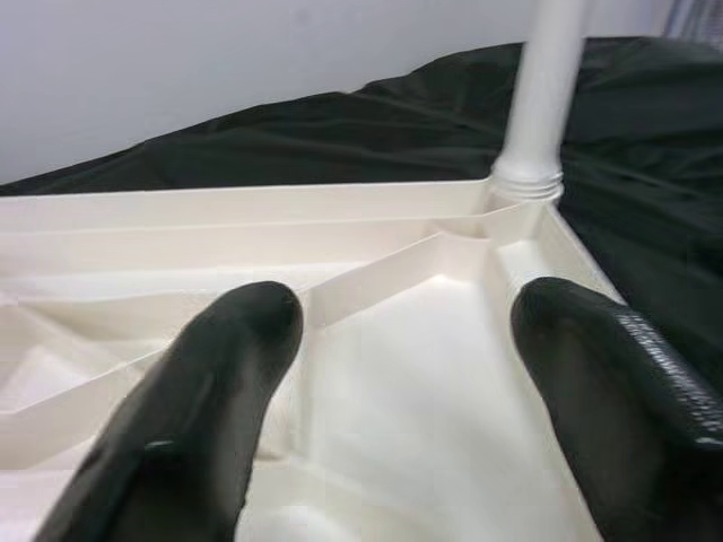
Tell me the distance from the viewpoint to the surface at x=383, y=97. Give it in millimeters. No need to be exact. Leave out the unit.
503

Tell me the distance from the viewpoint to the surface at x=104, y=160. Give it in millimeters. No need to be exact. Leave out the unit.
389

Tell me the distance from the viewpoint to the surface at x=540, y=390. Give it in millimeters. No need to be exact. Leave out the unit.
87

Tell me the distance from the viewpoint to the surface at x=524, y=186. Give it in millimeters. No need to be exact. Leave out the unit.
256

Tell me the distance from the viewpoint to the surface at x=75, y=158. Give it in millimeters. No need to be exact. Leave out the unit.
389

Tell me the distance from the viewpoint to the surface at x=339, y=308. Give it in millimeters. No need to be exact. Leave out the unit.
220

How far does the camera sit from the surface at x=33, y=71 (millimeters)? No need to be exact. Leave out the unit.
350

